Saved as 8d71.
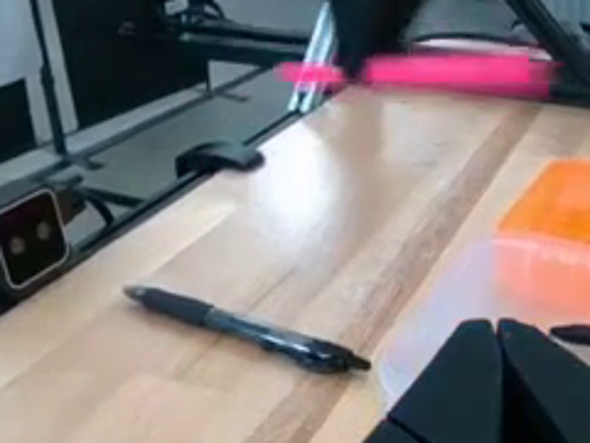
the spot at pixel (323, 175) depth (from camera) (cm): 57
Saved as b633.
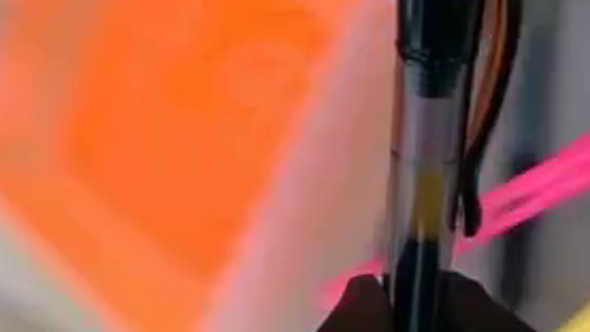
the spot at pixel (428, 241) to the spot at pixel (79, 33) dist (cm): 19
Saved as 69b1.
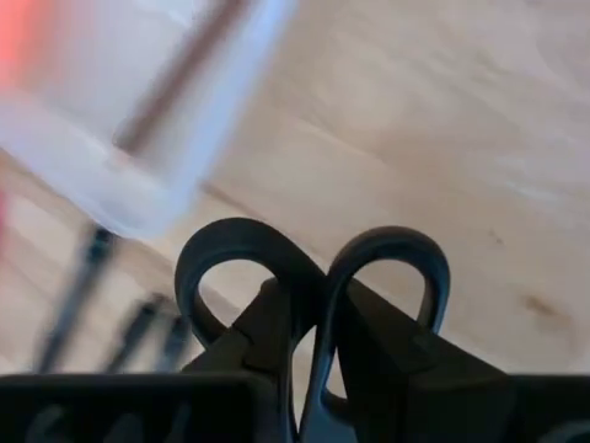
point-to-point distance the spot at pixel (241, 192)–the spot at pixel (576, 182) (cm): 13
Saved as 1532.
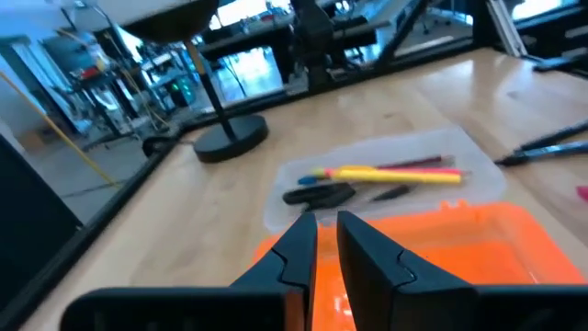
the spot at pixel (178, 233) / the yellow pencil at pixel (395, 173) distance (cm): 28
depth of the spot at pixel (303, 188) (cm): 35
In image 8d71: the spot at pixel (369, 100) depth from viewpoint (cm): 71
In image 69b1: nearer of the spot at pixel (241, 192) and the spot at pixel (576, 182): spot at pixel (576, 182)
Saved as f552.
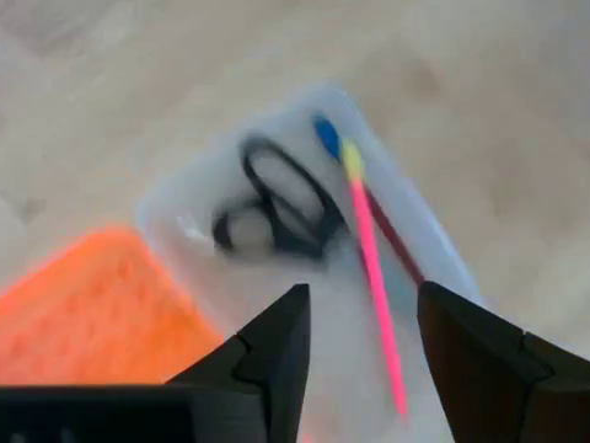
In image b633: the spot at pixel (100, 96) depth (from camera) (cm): 26
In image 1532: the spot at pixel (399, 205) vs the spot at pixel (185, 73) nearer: spot at pixel (399, 205)
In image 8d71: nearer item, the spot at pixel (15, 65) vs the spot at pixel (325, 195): spot at pixel (325, 195)
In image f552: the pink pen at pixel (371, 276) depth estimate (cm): 25
